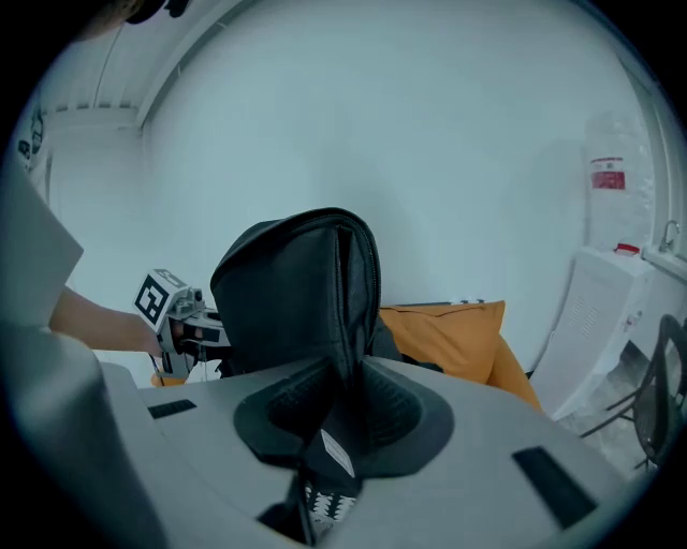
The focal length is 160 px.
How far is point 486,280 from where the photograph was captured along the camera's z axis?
521 mm

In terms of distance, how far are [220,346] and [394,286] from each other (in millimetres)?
598

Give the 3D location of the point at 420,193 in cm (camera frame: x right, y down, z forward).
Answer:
(26.1, -28.5, 50.0)

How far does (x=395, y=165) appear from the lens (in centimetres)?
49.0

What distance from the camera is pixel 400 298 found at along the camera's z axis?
65.5 centimetres

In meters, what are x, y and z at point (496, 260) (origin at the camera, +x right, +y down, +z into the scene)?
(0.576, -0.058, 0.485)

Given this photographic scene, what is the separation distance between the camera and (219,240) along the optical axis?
2.841 ft

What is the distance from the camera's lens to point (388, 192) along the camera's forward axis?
53.2 cm

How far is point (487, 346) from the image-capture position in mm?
388

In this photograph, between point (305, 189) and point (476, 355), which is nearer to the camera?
point (476, 355)

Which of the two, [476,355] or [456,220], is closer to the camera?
[476,355]

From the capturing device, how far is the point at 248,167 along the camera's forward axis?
642 millimetres

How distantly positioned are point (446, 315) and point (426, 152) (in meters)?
0.559

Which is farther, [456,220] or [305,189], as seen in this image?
[305,189]

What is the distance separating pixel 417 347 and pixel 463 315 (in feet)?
0.628

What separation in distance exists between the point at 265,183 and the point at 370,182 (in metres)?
0.482

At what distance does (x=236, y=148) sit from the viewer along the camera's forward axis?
2.030ft

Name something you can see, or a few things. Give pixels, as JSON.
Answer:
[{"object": "backpack", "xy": [307, 299]}]
